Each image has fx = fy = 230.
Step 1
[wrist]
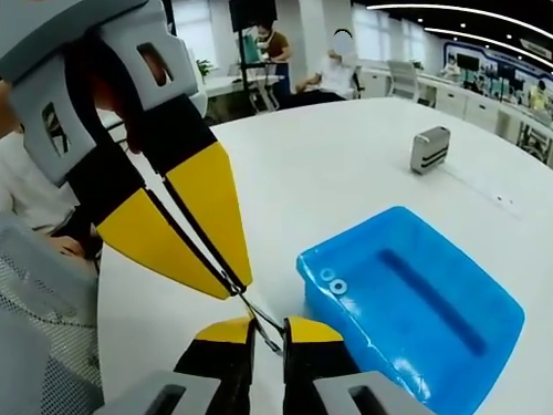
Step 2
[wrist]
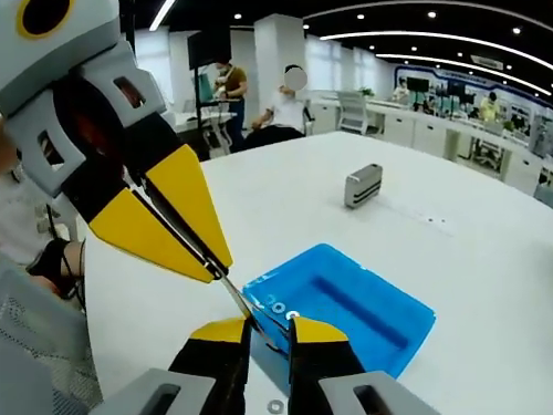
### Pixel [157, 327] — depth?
around 234 mm

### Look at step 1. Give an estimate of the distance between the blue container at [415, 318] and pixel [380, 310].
around 36 mm

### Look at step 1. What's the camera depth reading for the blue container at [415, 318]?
around 164 mm

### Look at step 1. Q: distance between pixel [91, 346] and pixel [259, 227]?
around 257 mm

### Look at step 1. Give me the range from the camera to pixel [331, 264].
around 194 mm

